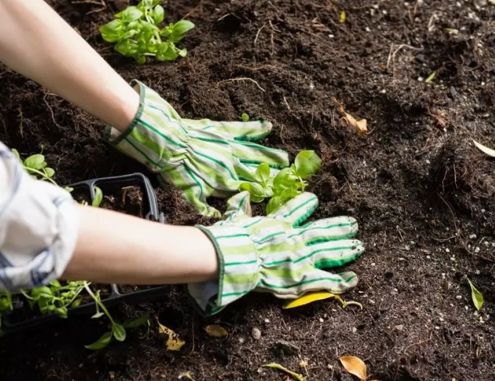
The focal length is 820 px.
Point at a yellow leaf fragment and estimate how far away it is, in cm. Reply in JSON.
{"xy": [308, 299], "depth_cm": 101.8}
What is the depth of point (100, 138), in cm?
110.5
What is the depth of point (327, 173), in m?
1.124
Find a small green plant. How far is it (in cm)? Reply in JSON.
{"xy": [282, 181], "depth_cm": 109.0}
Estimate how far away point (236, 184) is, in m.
1.096
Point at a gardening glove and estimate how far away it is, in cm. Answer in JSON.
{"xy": [195, 150], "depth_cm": 108.5}
